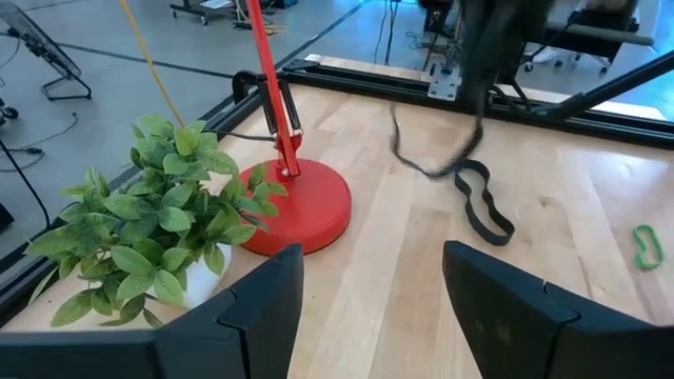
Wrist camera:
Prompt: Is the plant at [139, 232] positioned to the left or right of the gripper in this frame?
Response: left

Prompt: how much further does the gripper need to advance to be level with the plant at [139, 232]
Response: about 0.096 metres

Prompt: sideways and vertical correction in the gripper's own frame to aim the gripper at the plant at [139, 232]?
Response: 0.137 metres to the left and 0.041 metres down

